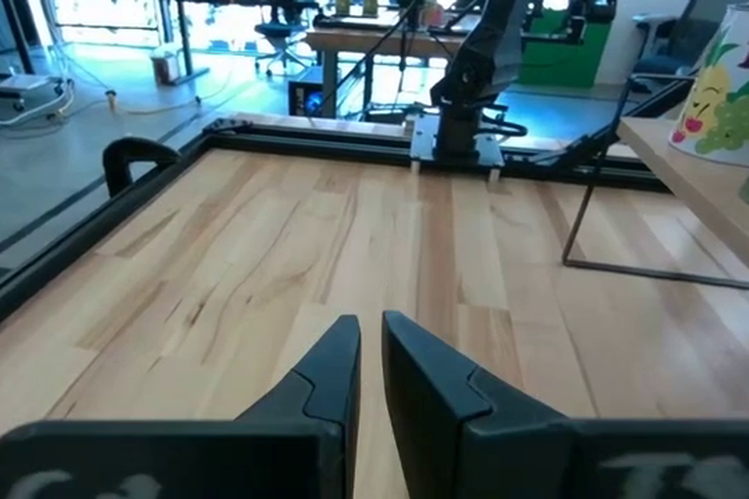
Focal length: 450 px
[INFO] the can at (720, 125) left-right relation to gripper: right
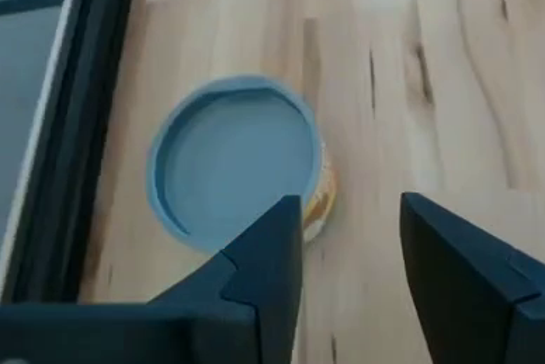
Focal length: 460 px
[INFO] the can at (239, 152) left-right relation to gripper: left
